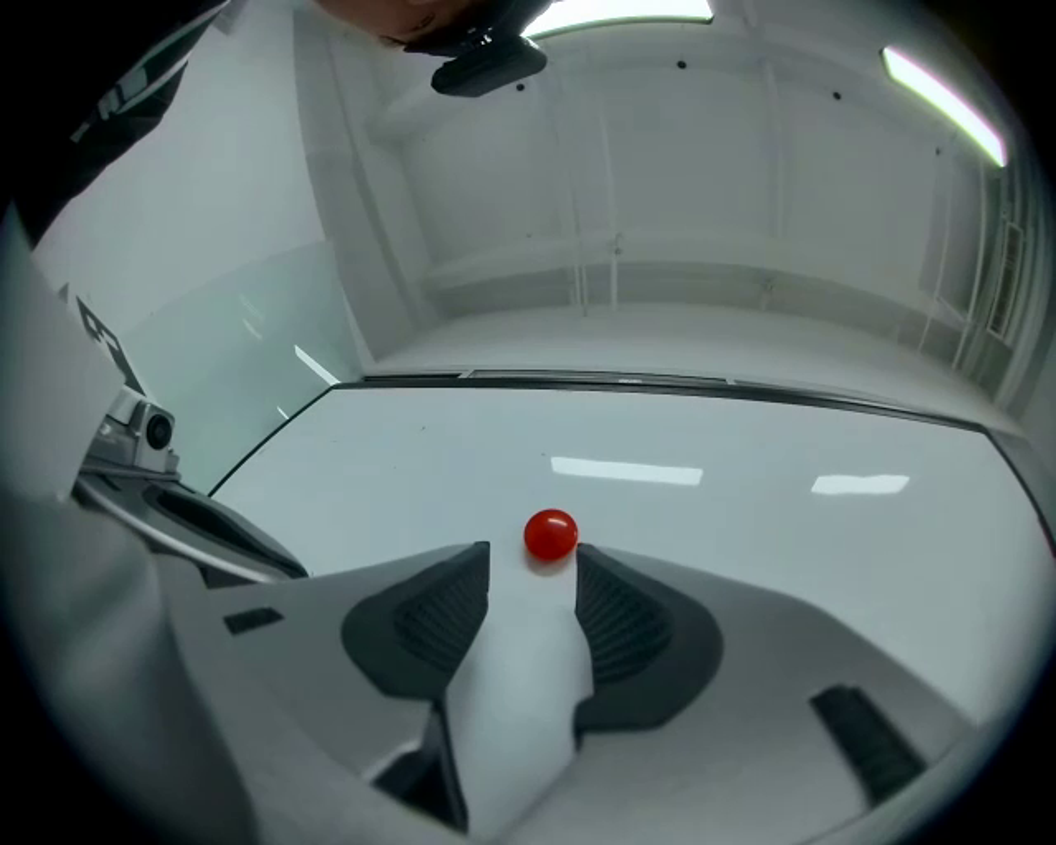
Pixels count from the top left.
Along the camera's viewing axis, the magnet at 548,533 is 12.1 cm out.
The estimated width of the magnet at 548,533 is 2.9 cm.
